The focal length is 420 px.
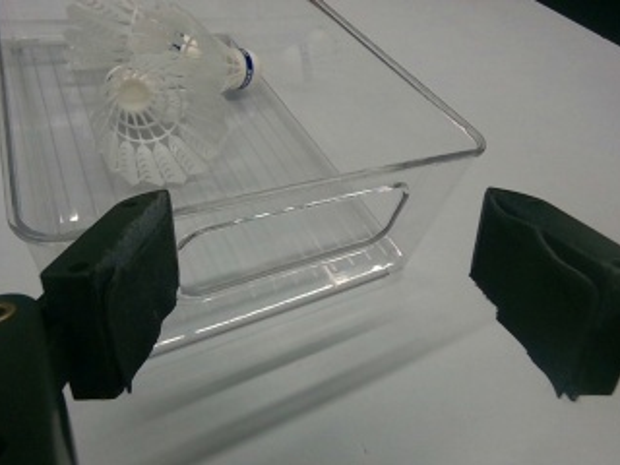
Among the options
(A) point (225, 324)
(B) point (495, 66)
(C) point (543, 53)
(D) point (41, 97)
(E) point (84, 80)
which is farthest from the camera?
(C) point (543, 53)

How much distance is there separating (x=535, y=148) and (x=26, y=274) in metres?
0.346

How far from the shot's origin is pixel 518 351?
197 millimetres

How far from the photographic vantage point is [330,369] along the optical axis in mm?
171

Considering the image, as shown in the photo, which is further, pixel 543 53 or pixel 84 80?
pixel 543 53

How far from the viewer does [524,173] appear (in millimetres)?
304

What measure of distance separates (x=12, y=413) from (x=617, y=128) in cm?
48.0

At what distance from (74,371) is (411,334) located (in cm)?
14.9

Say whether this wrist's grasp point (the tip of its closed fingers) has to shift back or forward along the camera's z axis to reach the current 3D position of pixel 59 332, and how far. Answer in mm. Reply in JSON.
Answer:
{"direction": "back", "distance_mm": 39}

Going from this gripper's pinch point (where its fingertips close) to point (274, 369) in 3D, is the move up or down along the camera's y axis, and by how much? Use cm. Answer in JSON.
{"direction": "down", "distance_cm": 5.9}

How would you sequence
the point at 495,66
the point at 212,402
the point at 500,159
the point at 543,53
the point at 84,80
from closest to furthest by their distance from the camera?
1. the point at 212,402
2. the point at 84,80
3. the point at 500,159
4. the point at 495,66
5. the point at 543,53

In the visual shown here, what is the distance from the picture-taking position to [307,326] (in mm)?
182

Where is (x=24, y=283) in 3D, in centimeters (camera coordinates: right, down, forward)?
(-11.5, 2.1, 16.5)

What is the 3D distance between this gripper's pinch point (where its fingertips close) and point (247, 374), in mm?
84

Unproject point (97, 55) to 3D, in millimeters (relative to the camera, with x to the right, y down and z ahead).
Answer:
(-129, -108, 250)

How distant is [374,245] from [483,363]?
0.075 metres

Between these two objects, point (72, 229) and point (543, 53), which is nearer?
point (72, 229)

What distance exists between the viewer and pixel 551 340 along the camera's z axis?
0.083m

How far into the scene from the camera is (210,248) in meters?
0.198

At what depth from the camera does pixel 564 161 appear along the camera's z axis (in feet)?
1.075

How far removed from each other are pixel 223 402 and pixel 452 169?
0.391ft

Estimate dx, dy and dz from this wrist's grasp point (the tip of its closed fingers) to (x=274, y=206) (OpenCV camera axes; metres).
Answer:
(-0.012, -0.003, 0.016)

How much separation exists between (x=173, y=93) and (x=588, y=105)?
39.7 centimetres

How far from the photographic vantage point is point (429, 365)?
18.2cm

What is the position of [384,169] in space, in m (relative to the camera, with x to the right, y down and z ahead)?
(0.024, -0.020, 0.138)

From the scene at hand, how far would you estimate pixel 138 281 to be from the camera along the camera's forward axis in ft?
0.263
